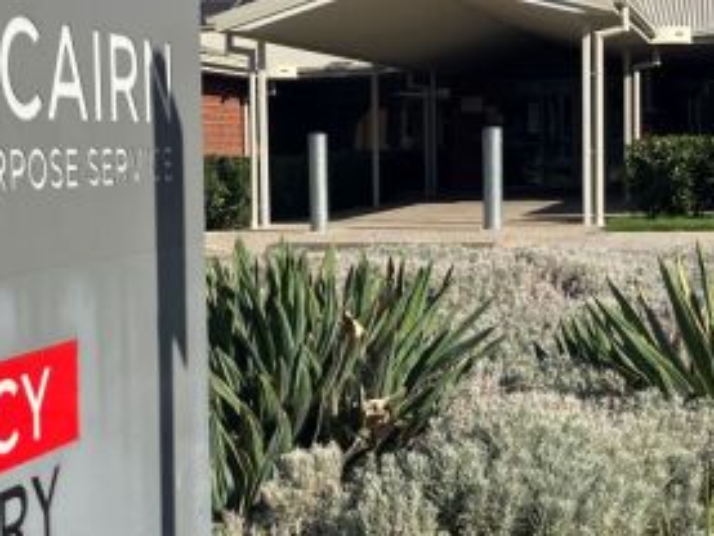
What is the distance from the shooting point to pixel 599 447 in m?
4.41

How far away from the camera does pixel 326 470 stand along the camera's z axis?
4.66m

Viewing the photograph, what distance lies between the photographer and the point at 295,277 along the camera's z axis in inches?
225

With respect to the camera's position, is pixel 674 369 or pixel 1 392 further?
pixel 674 369

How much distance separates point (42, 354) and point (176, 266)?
61 centimetres

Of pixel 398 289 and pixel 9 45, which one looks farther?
pixel 398 289

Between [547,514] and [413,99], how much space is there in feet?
94.7

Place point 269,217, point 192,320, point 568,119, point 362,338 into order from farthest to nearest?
point 568,119 → point 269,217 → point 362,338 → point 192,320

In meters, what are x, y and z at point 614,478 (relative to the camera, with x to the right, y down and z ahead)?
(0.60, 0.49, 4.17)

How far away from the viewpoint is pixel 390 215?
25548 mm

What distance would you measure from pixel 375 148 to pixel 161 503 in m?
25.0

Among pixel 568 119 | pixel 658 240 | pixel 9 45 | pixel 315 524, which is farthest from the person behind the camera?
pixel 568 119

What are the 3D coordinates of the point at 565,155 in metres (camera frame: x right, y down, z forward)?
(3.67, -1.98, 31.69)

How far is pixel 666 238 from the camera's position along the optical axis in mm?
19307

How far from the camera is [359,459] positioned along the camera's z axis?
5154 mm

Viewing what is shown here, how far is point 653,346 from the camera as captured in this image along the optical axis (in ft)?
18.9

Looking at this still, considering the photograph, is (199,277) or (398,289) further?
(398,289)

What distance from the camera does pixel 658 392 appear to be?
17.6ft

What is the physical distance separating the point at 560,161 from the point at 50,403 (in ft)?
95.9

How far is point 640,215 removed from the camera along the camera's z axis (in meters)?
22.1

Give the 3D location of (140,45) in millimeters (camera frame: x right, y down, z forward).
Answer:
(-390, -402, 3186)

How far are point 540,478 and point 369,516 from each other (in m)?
0.40

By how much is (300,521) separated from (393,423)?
783 mm
